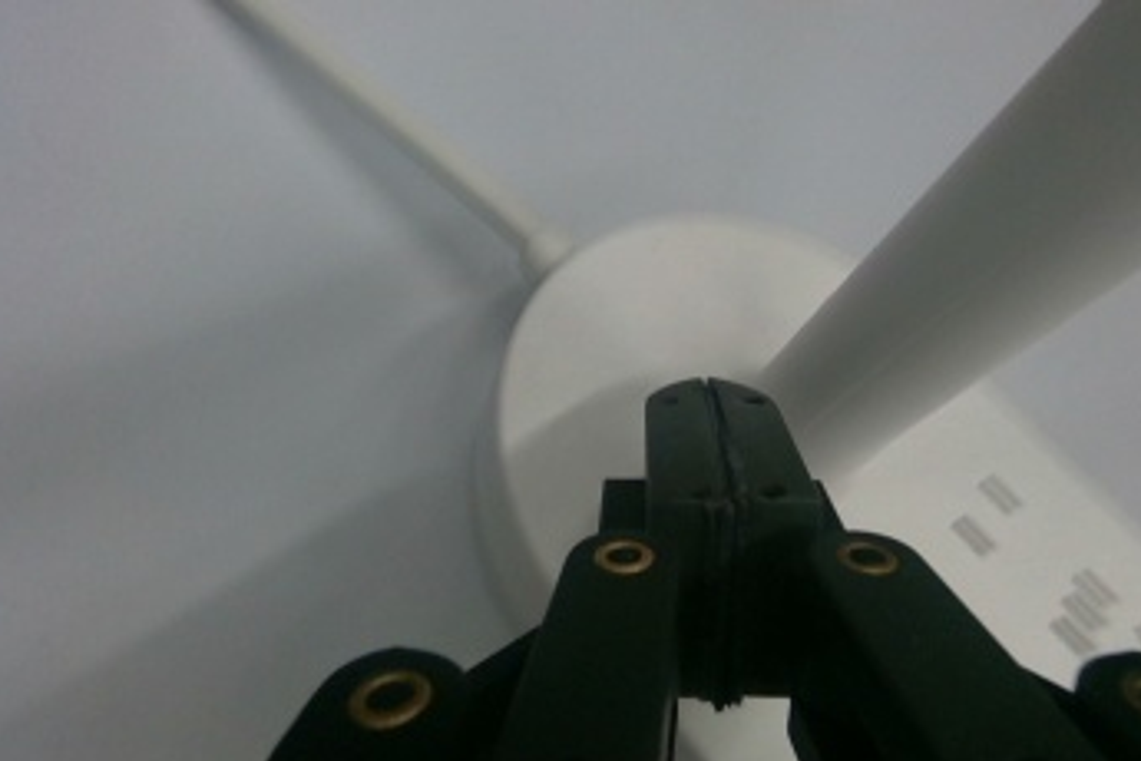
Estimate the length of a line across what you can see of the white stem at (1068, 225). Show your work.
Actual size ≈ 2.1 cm
Opposite edges: (995, 119), (1110, 285)
Apparent size = √((1110 − 995)² + (285 − 119)²) = 202 px
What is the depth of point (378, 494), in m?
0.13
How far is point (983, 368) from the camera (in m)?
0.09
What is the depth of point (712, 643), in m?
0.08
